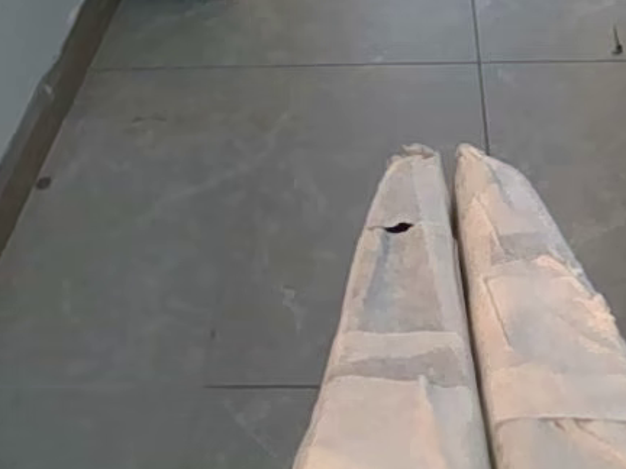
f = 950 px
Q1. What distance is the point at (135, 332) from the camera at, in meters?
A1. 1.050 meters

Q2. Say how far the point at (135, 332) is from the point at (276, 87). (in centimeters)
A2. 49.0 centimeters

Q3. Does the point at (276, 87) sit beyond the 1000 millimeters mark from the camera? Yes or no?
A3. Yes

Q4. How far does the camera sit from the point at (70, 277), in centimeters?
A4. 112.5 centimeters

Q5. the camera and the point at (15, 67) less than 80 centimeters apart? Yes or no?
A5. No

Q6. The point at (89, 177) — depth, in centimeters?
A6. 126.6 centimeters

